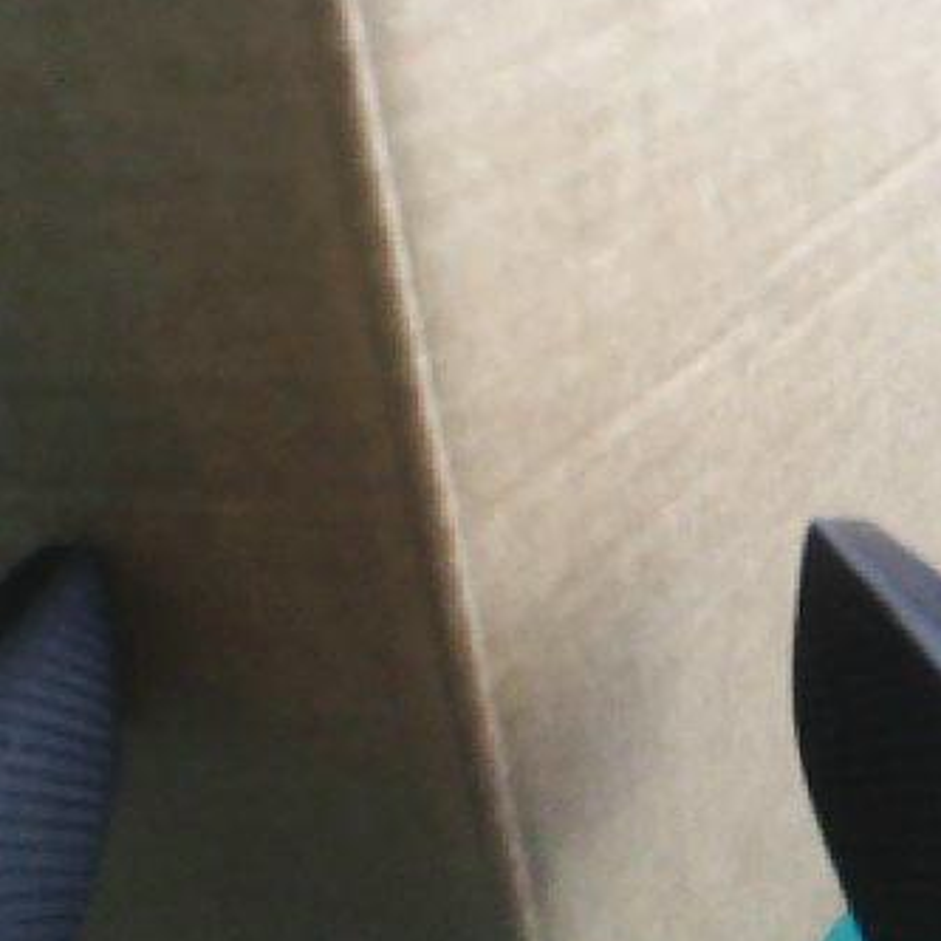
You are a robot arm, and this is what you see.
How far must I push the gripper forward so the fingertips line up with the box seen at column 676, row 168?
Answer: 24 millimetres
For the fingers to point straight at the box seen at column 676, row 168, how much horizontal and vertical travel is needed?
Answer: 21 millimetres to the right; 35 millimetres up
